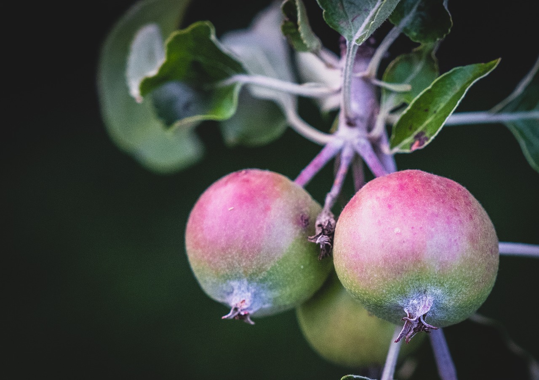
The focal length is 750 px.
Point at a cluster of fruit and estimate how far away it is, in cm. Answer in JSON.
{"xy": [364, 270], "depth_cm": 15.4}
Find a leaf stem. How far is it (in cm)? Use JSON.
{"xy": [281, 84], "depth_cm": 20.0}
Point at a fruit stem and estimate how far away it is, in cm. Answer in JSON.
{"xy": [329, 203], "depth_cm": 17.2}
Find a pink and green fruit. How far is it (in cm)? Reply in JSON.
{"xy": [417, 251], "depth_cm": 15.1}
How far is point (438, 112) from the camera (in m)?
0.169
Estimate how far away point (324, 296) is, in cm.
19.2
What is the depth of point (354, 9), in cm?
16.6
